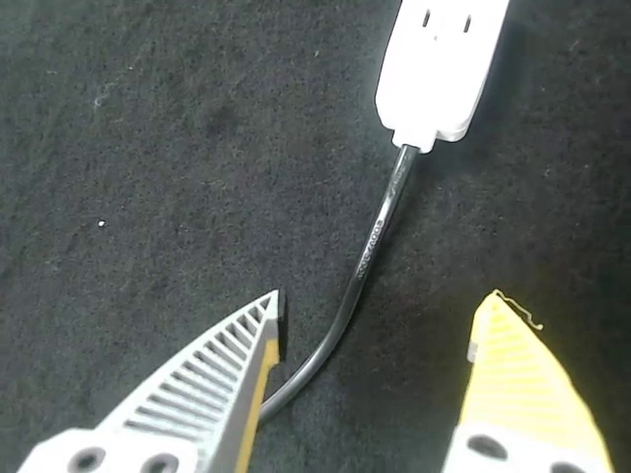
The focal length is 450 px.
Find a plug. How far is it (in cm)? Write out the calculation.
Location: (444, 39)
Edges: (386, 53), (484, 82)
Apparent span = sqrt((484 - 386)^2 + (82 - 53)^2) = 102 px
Physical span: about 3.0 cm
Distance = focal length * physical span / apparent span = 450 * 3.0 / 102 = 13.2 cm
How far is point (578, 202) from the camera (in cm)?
13.3
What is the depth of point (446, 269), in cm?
13.9
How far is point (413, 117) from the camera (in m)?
0.135
